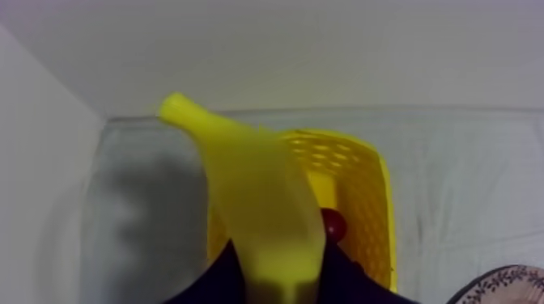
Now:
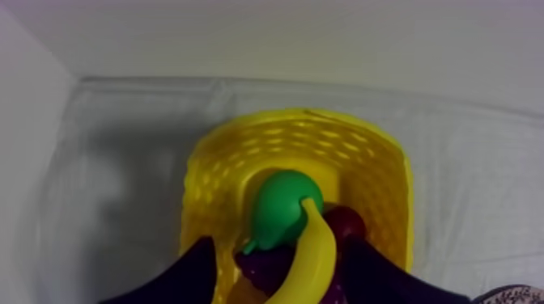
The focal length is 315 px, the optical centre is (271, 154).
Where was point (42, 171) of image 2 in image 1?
[80, 201]
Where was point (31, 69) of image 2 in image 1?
[65, 114]
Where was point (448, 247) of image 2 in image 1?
[440, 236]
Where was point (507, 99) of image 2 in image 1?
[482, 97]
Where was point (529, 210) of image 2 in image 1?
[516, 195]
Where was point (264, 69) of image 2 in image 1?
[264, 100]
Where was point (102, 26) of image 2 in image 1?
[125, 75]
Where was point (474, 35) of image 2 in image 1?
[436, 47]
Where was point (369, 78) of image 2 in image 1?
[354, 97]
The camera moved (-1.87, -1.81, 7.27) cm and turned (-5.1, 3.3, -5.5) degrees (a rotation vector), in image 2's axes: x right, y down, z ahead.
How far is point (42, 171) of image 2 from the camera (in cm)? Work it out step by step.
Same point in image 1: (80, 201)
Lens distortion: too large to triangulate
Estimated depth: about 37.9 cm
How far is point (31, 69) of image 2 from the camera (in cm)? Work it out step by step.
Same point in image 1: (65, 114)
Lens distortion: too large to triangulate
Estimated depth: about 33.0 cm
